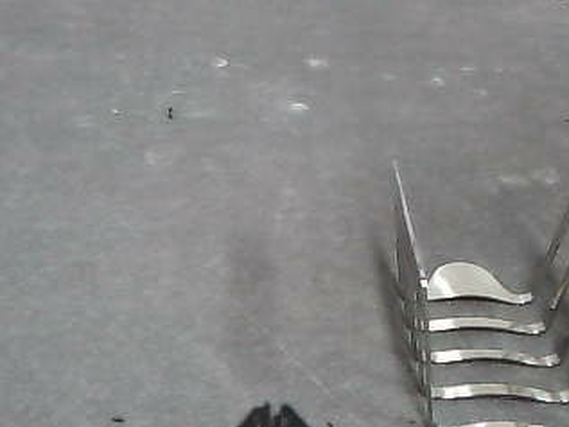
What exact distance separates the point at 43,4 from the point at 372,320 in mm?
443

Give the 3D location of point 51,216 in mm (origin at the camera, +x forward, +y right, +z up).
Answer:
(383, -110, -1)

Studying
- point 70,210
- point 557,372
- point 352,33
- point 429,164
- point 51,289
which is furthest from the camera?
point 352,33

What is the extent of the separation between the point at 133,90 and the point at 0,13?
0.592ft

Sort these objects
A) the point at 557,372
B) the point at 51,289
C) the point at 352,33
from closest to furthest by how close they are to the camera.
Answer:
1. the point at 557,372
2. the point at 51,289
3. the point at 352,33

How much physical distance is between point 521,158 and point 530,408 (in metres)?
0.20

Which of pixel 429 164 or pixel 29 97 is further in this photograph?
pixel 29 97

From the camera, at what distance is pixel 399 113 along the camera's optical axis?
49.4cm

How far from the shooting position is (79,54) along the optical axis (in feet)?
1.83

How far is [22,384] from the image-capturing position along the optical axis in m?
0.28

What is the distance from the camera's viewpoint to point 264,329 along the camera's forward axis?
0.32 meters

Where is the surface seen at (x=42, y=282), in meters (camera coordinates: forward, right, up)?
(0.338, -0.101, -0.029)

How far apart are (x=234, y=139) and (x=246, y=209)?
7.7 cm

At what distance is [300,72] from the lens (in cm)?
54.2

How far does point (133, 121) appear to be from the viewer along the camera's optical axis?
0.47 metres

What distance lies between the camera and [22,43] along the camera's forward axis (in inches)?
22.54

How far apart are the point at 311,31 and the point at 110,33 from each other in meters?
0.15

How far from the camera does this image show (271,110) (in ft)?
1.61

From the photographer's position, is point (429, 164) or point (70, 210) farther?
point (429, 164)

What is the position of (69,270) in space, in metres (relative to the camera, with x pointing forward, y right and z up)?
(0.346, -0.092, -0.024)

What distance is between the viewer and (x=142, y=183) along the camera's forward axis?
1.348 feet

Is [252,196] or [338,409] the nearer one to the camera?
[338,409]

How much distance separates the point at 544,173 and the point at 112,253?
22.9cm
